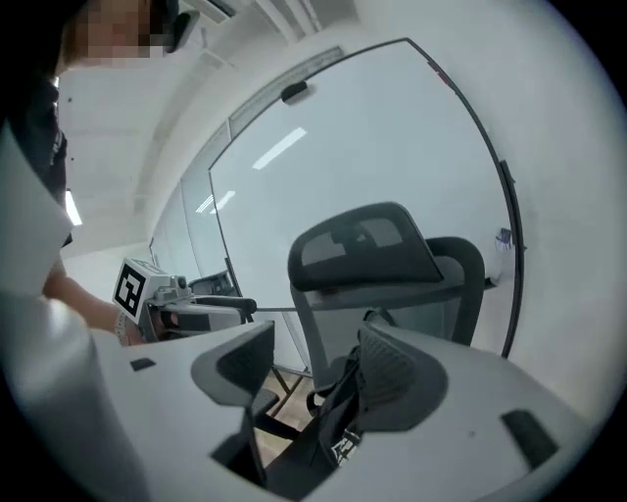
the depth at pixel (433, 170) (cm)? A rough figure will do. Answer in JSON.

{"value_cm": 31}

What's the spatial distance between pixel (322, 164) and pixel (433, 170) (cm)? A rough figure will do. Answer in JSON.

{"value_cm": 33}

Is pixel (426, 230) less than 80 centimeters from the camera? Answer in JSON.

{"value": true}

